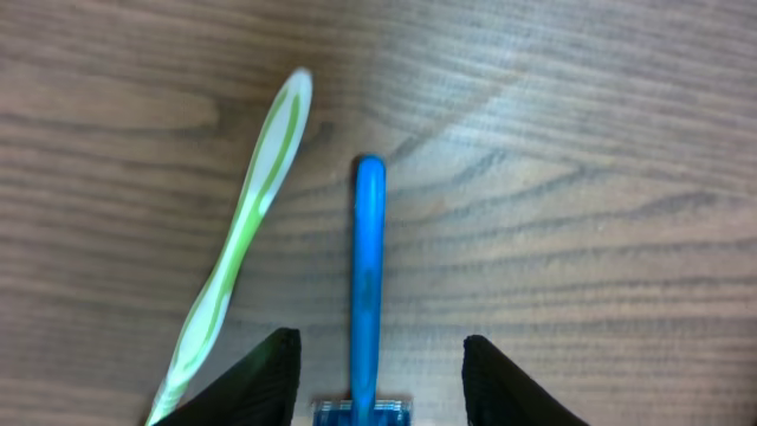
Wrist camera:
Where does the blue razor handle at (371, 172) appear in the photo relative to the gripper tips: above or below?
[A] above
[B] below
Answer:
A
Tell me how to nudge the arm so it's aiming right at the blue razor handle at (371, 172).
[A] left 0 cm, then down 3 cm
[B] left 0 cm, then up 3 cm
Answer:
B
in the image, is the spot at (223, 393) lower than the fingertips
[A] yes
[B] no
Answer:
A
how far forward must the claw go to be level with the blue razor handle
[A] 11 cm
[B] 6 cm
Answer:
B
